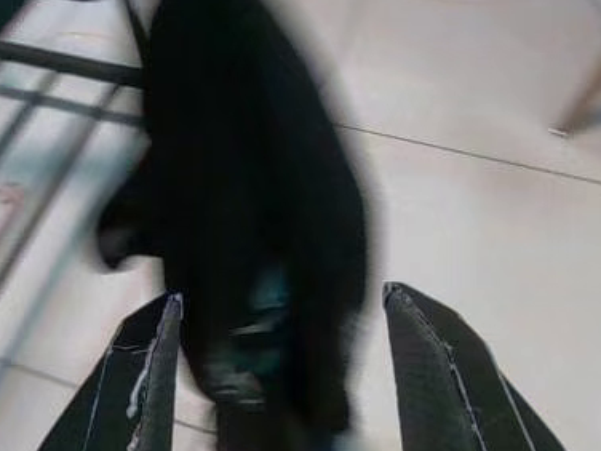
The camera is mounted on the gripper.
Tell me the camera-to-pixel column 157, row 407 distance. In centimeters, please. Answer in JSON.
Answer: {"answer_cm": 8.4}
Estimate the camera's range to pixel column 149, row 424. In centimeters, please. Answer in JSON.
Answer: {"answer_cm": 7.9}
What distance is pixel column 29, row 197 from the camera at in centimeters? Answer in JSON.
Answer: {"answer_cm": 95.1}
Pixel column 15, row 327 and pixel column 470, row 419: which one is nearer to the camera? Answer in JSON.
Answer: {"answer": "pixel column 470, row 419"}
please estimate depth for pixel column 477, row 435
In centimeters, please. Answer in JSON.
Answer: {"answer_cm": 7.8}
